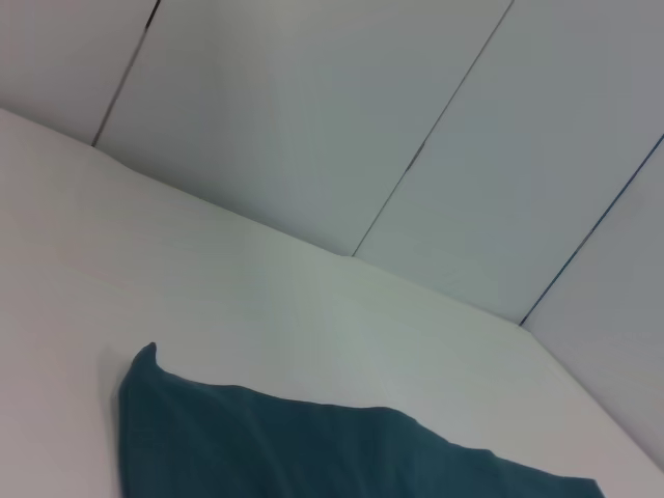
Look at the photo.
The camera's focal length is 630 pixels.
how much further is the pale panelled wall at pixel (363,125) than the shirt at pixel (312,457) from the cam
Round it.
The difference in camera distance, the pale panelled wall at pixel (363,125) minus the shirt at pixel (312,457), is 40 cm.
Depth of the point at (542,115) from the viewer? Round it.
Along the camera's viewing axis, the point at (542,115) is 93 cm out.
Please give distance of the pale panelled wall at pixel (363,125) from the point at (227,114). Round it.
A straight line from the pale panelled wall at pixel (363,125) to the point at (227,114) would be 18 cm long.
Looking at this photo, what's the depth of the point at (566,308)? Round it.
The point at (566,308) lies at roughly 107 cm from the camera.
Hey, which is nearer the camera, the point at (374,413) or the point at (172,21)?
Of the two, the point at (374,413) and the point at (172,21), the one nearest the camera is the point at (374,413).
Of the point at (521,457) and the point at (227,114), which sits deeper in the scene?
Of the point at (521,457) and the point at (227,114), the camera is farther from the point at (227,114).
